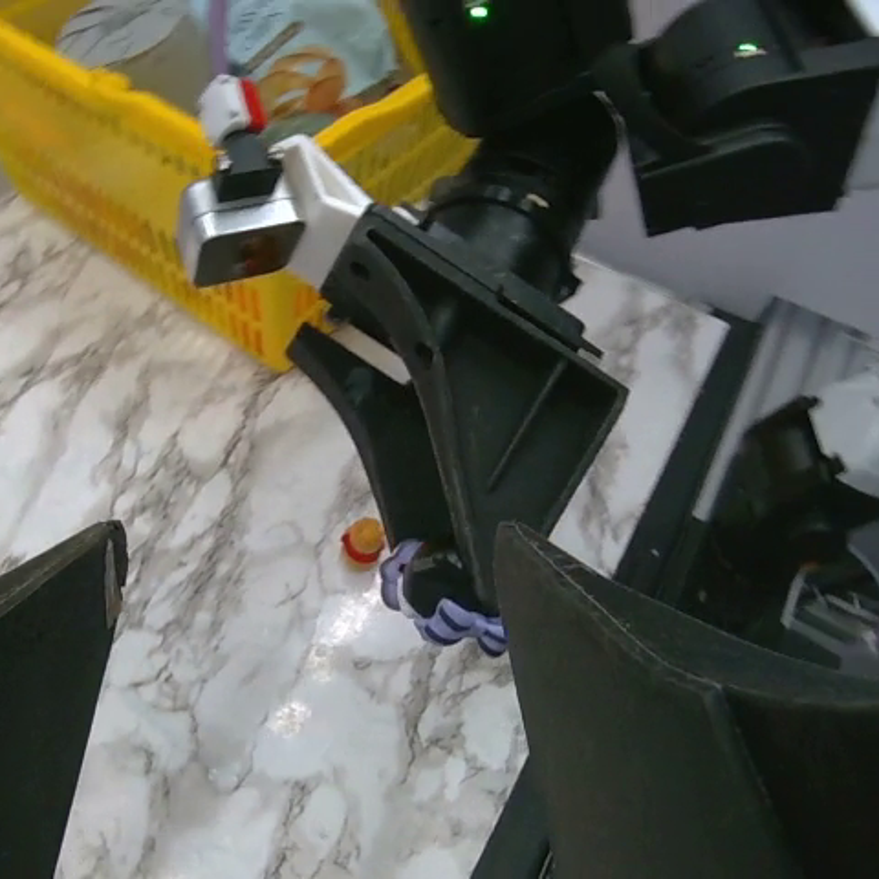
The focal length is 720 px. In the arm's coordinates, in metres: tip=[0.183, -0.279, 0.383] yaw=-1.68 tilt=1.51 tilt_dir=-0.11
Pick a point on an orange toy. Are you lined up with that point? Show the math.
Orange toy: at (363, 541)
Going straight down, the gripper lands at: (316, 827)
Error right in the image ≈ 0.031 m
Error up in the image ≈ 0.176 m
Image right, in the arm's axes = (cos(yaw), sin(yaw)) = (cos(-1.68), sin(-1.68)) = (-0.109, -0.994)
Image up, in the arm's axes = (-sin(yaw), cos(yaw)) = (0.994, -0.109)
Move = error right × image right + error up × image up = 0.031 × (-0.109, -0.994) + 0.176 × (0.994, -0.109) = (0.172, -0.050) m
New position = tip + move = (0.183, -0.279) + (0.172, -0.050) = (0.355, -0.329) m
Distance to move = √(0.172² + (-0.050)²) = 0.179 m
Lined up (within 0.02 m)? 0.179 ≥ 0.02, so no
